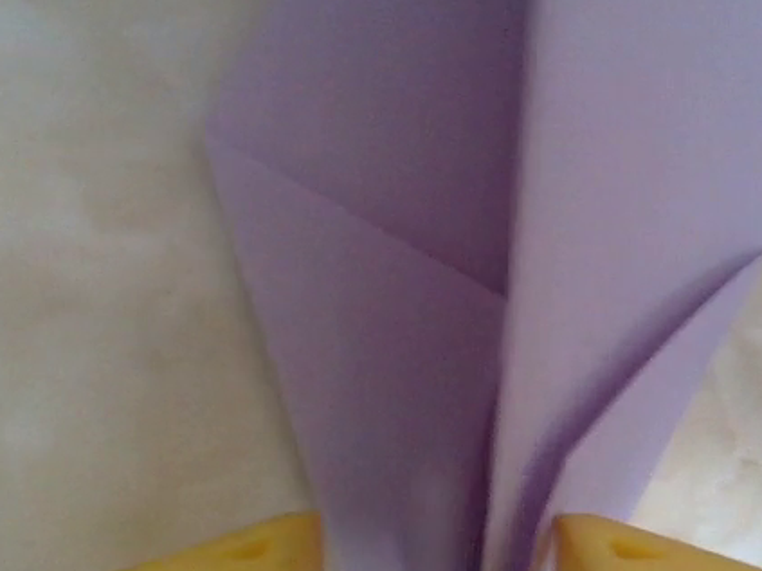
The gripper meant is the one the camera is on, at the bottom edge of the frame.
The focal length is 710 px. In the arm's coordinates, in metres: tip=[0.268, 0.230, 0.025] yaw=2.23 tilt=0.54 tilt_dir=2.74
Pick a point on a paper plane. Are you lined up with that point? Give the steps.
Paper plane: at (528, 202)
Going straight down, the gripper lands at: (396, 503)
Gap right in the picture ≈ 0.024 m
Gap up in the picture ≈ 0.043 m
Picture right, in the arm's axes = (cos(yaw), sin(yaw)) = (cos(2.23), sin(2.23)) = (-0.612, 0.790)
Picture up, in the arm's axes = (-sin(yaw), cos(yaw)) = (-0.790, -0.612)
Move = gap right × picture right + gap up × picture up = 0.024 × (-0.612, 0.790) + 0.043 × (-0.790, -0.612) = (-0.049, -0.007) m
Target = tip + move = (0.268, 0.230) + (-0.049, -0.007) = (0.219, 0.223) m
Length of the move = √((-0.049)² + (-0.007)²) = 0.049 m
Lined up (within 0.02 m)? 0.049 ≥ 0.02, so no
